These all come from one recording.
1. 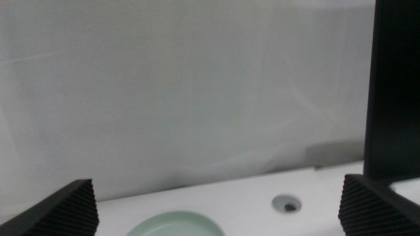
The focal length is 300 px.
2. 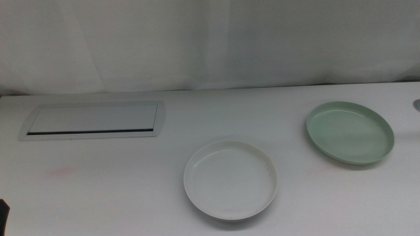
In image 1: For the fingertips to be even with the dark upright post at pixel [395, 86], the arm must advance 30 centimeters.
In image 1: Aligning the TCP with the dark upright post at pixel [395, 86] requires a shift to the right.
